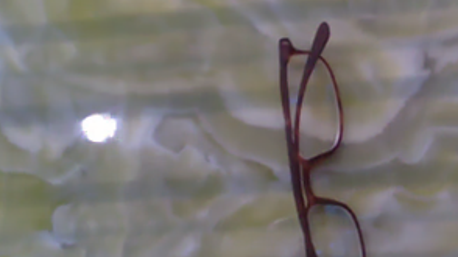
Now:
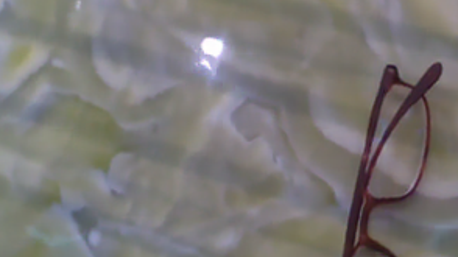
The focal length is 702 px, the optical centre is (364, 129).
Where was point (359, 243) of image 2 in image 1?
[308, 204]
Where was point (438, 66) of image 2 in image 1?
[324, 25]
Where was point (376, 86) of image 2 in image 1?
[276, 62]
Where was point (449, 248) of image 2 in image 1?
[388, 179]
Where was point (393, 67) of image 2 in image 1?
[286, 40]
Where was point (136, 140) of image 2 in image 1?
[70, 190]
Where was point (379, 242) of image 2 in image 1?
[326, 197]
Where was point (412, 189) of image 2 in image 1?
[338, 141]
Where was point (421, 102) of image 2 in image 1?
[320, 62]
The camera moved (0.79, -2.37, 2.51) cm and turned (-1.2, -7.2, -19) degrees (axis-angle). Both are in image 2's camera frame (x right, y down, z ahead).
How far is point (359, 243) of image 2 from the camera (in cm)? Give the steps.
In image 1: (308, 204)
Lens distortion: small
Corrected for the turn = (308, 204) rotated by (1.2, 7.2, 19) degrees = (376, 181)
Disparity in y = 181 - 243 = -62 px
Pixels from centre = 181 - 129 = 52 px
Depth = (focal length × move down - pixels from centre × move ahead) / disparity = (702 × (-2.37) - 52 × 2.51) / (-62) = (-1663.74 - 130.52) / (-62) = -1794.26 / (-62) = 28.9 cm
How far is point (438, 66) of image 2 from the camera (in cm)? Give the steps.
In image 1: (324, 25)
Lens distortion: small
Corrected for the turn = (324, 25) rotated by (1.2, 7.2, 19) degrees = (450, 17)
Disparity in y = 17 - 66 = -49 px
Pixels from centre = 17 - 129 = -112 px
Depth = (focal length × move down - pixels from centre × move ahead) / disparity = (702 × (-2.37) - (-112) × 2.51) / (-49) = (-1663.74 - (-281.12)) / (-49) = -1382.62 / (-49) = 28.2 cm
